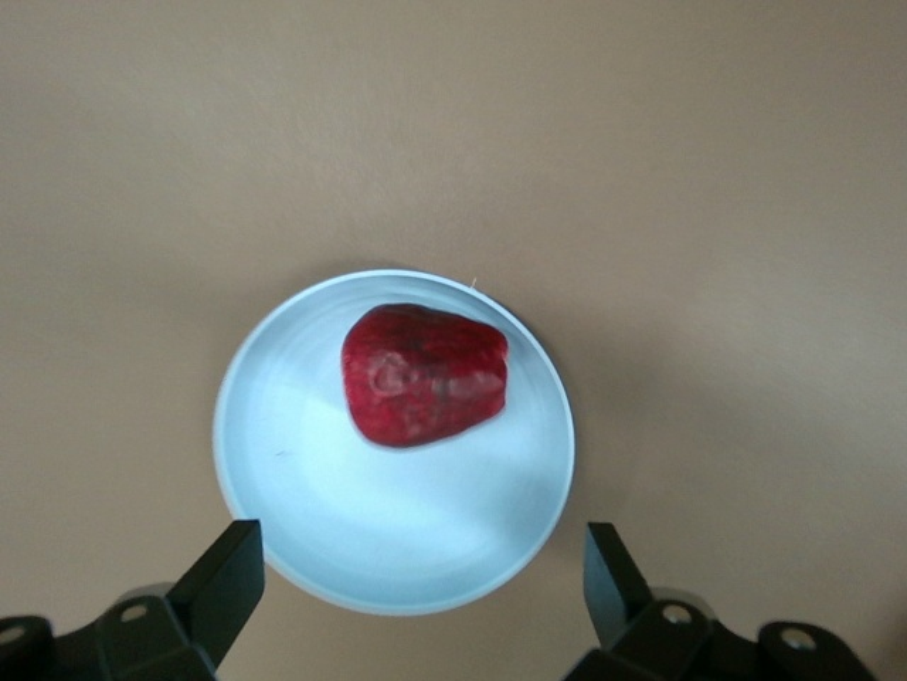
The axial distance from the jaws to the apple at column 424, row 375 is 8.6 cm.
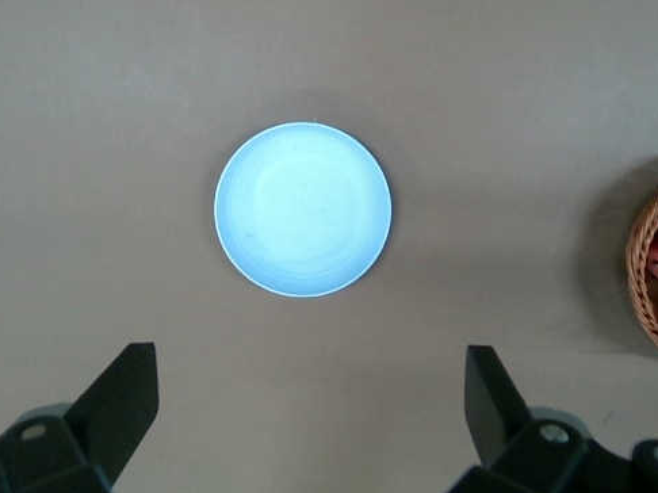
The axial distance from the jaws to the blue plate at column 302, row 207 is 44.2 cm.
